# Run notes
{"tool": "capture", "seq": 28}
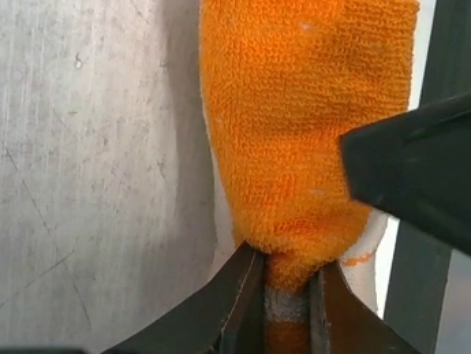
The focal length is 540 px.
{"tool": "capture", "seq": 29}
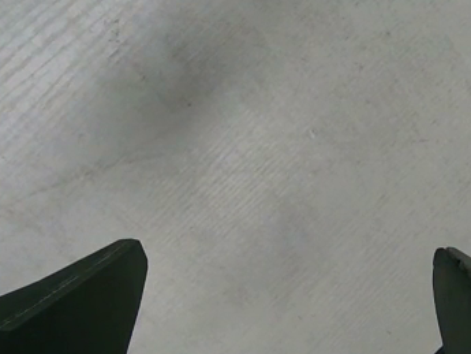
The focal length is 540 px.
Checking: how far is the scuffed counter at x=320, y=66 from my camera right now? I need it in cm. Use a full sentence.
The camera sees the scuffed counter at x=320, y=66 at a depth of 29.8cm.
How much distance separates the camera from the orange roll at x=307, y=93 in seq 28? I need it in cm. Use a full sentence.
The orange roll at x=307, y=93 in seq 28 has a depth from the camera of 11.7cm.
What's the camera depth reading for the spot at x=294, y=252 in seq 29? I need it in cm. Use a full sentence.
Looking through the camera, the spot at x=294, y=252 in seq 29 is about 32.2cm away.
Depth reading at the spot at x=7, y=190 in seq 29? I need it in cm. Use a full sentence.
From the lens, the spot at x=7, y=190 in seq 29 is about 28.6cm away.
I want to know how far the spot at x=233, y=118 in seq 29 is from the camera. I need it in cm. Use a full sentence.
The spot at x=233, y=118 in seq 29 appears at a camera distance of 29.7cm.
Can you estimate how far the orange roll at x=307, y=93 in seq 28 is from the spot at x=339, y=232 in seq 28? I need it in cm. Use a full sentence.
The straight-line distance between the spot at x=339, y=232 in seq 28 and the orange roll at x=307, y=93 in seq 28 is 3.3cm.
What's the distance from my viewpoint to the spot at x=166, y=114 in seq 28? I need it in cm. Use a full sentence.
The camera is separated from the spot at x=166, y=114 in seq 28 by 13.6cm.
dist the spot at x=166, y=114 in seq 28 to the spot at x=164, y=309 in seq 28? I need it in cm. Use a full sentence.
The spot at x=166, y=114 in seq 28 and the spot at x=164, y=309 in seq 28 sit about 5.2cm from each other.
